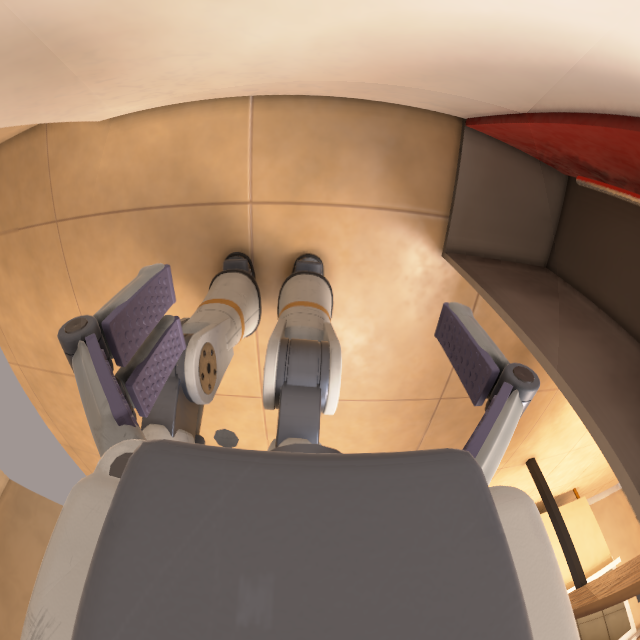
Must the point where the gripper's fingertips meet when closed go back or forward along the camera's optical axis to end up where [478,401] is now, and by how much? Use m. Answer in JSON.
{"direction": "back", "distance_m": 0.035}

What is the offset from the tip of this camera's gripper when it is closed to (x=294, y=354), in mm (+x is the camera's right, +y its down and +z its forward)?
(-24, 42, 208)

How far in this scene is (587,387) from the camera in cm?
27.9

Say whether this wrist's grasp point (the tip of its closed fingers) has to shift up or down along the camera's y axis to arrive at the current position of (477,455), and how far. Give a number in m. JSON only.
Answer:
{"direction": "down", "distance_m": 0.036}

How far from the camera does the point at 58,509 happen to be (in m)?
1.888

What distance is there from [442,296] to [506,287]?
23.8 centimetres

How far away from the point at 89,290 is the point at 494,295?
1.036 m

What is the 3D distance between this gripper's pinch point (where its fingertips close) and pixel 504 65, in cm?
30.6

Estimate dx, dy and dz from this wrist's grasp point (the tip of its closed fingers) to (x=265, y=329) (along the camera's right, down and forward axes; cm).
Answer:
(-14.1, 2.9, 67.5)

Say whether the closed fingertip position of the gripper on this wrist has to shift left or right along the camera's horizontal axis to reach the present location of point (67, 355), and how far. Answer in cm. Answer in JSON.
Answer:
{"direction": "left", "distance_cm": 7.3}

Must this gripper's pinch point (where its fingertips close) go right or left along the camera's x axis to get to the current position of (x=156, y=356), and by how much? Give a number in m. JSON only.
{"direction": "left", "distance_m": 0.060}

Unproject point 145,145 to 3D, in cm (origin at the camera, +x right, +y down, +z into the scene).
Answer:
(-40.1, -40.1, 53.9)

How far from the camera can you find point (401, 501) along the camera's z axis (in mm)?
19

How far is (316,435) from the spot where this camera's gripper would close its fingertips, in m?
0.214

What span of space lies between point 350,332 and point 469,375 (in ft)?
2.340

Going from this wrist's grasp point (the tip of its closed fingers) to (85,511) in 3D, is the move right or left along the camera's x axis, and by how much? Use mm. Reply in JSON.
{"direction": "left", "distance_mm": 30}

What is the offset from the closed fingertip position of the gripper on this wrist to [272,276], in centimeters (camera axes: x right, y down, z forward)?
(-11.0, -10.2, 59.4)

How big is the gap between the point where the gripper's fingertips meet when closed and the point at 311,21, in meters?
0.246

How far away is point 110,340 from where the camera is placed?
81mm

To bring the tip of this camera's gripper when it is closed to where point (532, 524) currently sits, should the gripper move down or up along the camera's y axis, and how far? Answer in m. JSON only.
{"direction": "down", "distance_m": 0.035}
